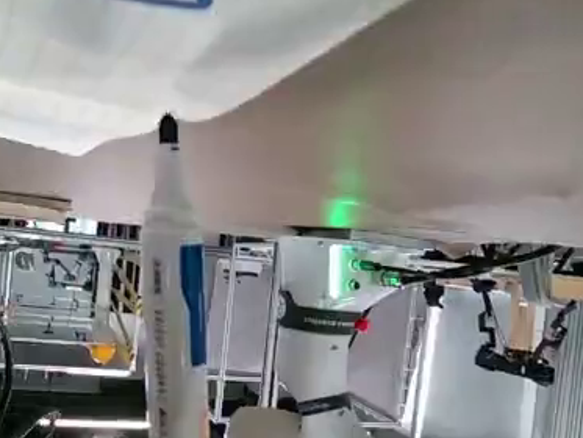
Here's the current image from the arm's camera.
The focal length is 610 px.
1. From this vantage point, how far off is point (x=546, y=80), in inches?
It's roughly 6.8 in from the lens.
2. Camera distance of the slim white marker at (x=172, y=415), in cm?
Its depth is about 12.9 cm.
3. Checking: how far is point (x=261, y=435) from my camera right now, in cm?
Roughly 86.1 cm.
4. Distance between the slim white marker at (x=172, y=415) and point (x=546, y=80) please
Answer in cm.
Close to 13.1 cm.
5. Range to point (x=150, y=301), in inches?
It's about 5.0 in away.
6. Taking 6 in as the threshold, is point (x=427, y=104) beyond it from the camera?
Yes
